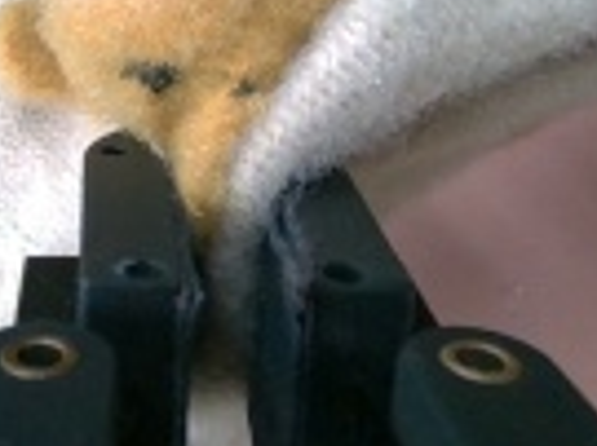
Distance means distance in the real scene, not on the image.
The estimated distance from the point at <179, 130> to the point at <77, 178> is 2 cm.
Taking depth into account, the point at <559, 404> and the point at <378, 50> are 4 cm apart.
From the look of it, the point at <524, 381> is 7 cm from the camera.
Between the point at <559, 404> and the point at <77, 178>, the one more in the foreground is the point at <559, 404>.
